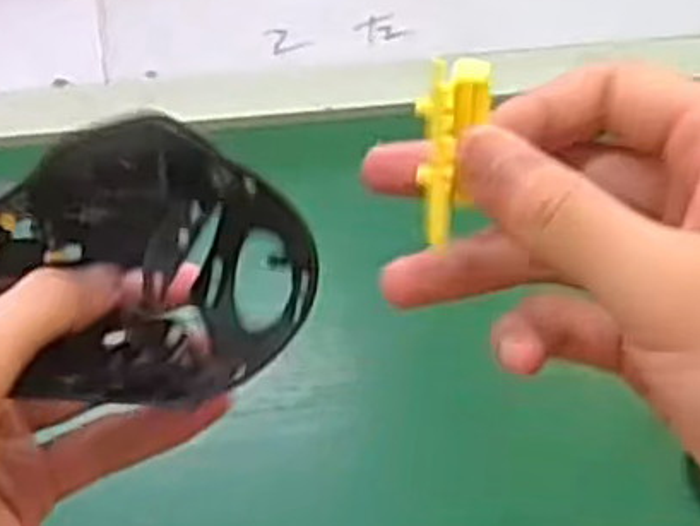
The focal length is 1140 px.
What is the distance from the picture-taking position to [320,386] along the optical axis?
1.671 feet

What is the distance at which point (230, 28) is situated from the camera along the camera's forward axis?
75.4 cm

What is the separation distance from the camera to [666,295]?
24.8 cm

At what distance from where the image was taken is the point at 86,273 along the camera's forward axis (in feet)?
1.064

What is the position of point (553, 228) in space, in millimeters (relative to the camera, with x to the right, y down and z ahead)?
(45, -8, 265)

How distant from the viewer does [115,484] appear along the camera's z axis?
17.85 inches

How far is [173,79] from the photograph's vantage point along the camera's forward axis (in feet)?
2.316

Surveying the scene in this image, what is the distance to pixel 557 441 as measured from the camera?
1.596 ft

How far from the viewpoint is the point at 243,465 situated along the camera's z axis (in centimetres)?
47.7

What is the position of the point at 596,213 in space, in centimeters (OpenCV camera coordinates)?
(5.3, -1.1, 26.1)

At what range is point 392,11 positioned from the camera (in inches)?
31.22

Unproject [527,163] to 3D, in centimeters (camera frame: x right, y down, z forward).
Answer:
(4.1, -2.4, 27.2)

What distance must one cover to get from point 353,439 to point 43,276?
0.211m
